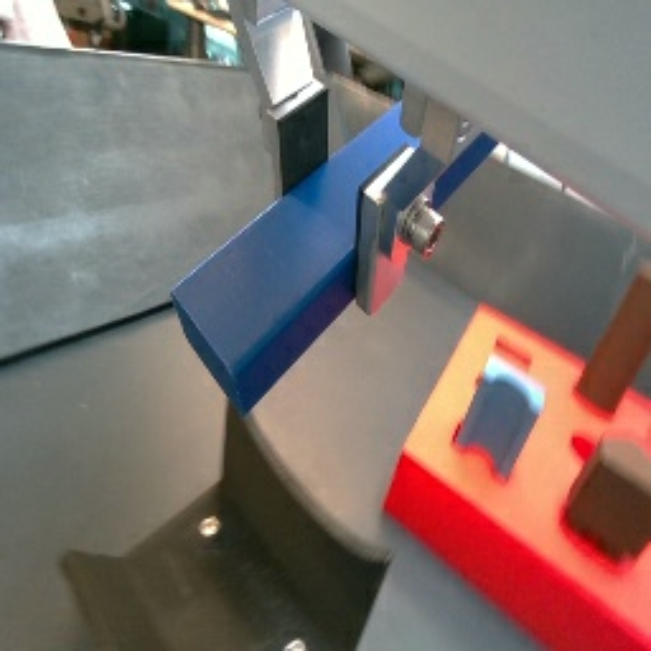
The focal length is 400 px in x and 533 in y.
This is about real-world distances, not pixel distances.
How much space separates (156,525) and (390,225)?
0.712 ft

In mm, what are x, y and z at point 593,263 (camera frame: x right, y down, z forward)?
(333, -57, 475)

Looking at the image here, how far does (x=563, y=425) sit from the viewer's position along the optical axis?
32.8 cm

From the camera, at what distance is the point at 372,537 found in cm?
28.0

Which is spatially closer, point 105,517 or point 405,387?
point 105,517

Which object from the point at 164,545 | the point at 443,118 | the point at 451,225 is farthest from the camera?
the point at 451,225

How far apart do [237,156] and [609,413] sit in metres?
0.443

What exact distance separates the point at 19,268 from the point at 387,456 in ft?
1.065

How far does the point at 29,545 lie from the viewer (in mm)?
227

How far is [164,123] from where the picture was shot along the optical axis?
0.434 m

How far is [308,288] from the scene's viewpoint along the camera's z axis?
4.78 inches

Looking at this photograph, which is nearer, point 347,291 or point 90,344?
point 347,291

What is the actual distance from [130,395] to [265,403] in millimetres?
108

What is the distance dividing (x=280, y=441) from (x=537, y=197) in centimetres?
41.2

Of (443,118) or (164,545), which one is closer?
(443,118)

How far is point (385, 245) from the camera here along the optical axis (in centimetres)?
12.1

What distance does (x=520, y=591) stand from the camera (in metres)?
0.251

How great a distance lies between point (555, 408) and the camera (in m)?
0.343

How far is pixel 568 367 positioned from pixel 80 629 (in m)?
0.431

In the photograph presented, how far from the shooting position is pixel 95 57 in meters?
0.398

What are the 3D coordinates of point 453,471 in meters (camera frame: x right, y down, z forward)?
(0.091, 0.074, 0.266)

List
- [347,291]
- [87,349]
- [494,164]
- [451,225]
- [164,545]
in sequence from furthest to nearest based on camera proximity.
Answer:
[451,225] → [494,164] → [87,349] → [164,545] → [347,291]

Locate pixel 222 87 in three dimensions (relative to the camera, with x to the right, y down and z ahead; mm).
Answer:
(-121, -226, 500)
